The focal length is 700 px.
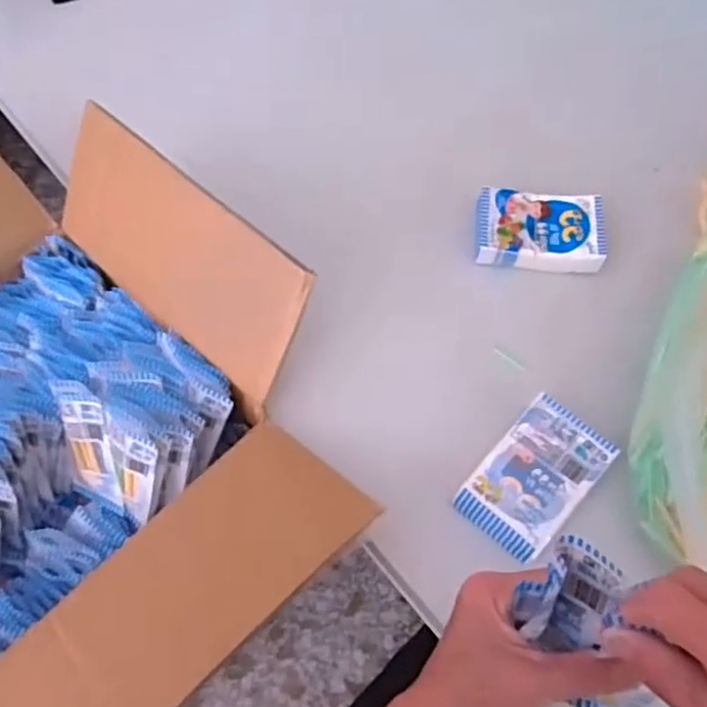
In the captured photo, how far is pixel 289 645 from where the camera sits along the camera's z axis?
1.09 meters

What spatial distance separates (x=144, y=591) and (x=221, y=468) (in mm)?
97

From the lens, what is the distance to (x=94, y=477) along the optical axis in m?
0.56

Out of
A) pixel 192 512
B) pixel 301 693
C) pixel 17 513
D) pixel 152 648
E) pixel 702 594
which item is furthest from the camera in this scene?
pixel 301 693

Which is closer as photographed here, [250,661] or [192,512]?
[192,512]

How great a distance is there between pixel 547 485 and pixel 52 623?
13.69 inches

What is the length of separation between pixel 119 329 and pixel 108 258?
0.220 feet

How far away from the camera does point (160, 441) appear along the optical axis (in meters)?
0.51

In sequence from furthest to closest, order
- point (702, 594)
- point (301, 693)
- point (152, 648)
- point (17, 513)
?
point (301, 693) → point (17, 513) → point (152, 648) → point (702, 594)

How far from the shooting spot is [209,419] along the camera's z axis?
1.782 feet

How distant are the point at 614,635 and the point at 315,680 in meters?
0.87

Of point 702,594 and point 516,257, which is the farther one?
point 516,257

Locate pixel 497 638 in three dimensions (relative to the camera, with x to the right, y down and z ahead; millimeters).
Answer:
(71, 140, 345)

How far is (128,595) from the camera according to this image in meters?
0.46

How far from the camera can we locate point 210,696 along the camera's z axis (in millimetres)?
1060

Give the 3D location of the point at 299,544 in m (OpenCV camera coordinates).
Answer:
(-0.034, 0.122, 0.450)

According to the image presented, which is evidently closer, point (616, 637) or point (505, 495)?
point (616, 637)

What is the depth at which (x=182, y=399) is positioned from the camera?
0.54 metres

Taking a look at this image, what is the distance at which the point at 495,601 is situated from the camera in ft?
1.16

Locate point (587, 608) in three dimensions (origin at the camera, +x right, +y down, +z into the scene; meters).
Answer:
(0.116, 0.126, 0.345)

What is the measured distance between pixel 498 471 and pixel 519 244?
0.670ft

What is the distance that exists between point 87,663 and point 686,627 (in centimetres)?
33.7

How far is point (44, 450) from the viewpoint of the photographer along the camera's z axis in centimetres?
57.0
